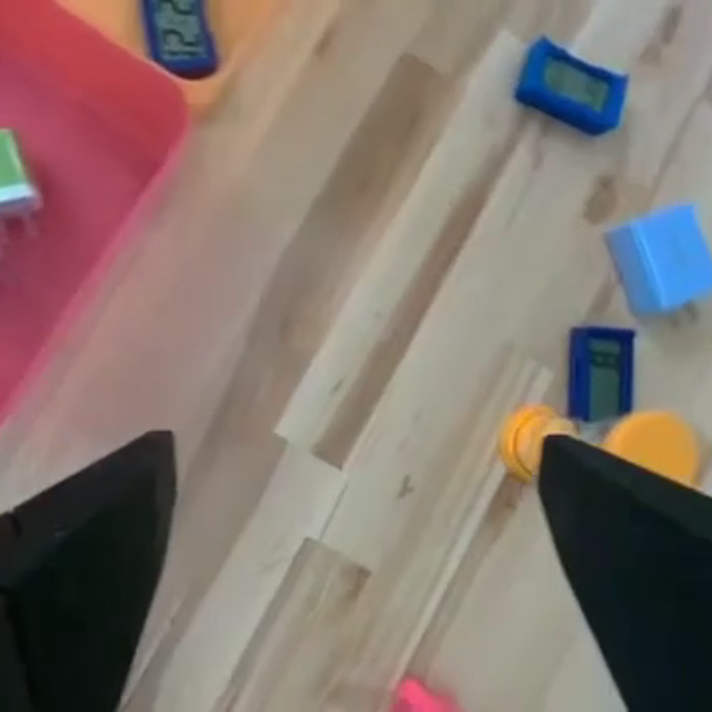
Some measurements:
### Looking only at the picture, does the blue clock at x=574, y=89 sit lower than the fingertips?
no

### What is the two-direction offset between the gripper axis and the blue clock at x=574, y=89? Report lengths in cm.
15.2 cm to the right and 7.8 cm up

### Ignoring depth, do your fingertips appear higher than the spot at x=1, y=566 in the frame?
yes

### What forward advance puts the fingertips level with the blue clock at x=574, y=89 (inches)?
12.4 in

